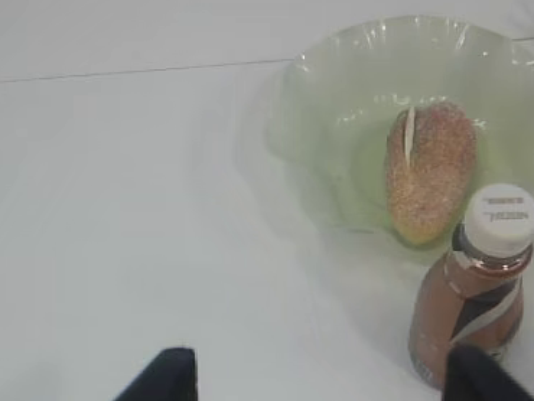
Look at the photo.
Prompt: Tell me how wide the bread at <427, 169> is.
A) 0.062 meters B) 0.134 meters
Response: A) 0.062 meters

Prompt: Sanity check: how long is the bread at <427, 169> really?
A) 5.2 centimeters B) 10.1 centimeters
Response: B) 10.1 centimeters

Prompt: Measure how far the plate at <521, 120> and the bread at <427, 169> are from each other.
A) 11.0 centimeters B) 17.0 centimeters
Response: A) 11.0 centimeters

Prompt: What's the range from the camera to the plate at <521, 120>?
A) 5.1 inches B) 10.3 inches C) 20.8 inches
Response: C) 20.8 inches

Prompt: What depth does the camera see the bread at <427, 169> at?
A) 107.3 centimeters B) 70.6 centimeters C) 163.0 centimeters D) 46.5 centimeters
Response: D) 46.5 centimeters

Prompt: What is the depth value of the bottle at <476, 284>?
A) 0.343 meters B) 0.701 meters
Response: A) 0.343 meters

